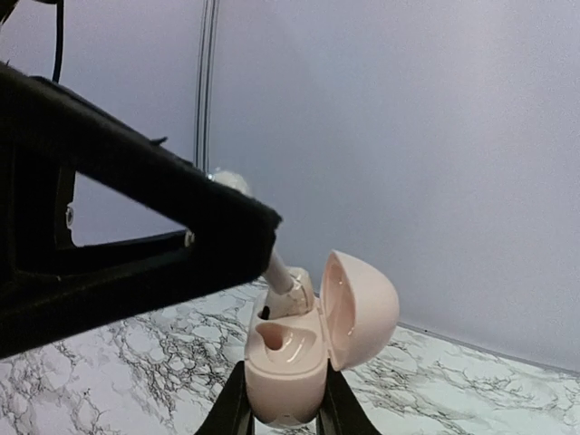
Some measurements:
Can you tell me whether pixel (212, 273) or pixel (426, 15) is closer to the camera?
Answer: pixel (212, 273)
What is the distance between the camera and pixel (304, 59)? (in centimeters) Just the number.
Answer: 62.6
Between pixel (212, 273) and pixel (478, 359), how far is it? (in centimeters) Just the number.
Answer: 59.9
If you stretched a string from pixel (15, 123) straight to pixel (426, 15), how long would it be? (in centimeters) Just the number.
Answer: 63.8
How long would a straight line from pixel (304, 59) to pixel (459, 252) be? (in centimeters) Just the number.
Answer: 51.0
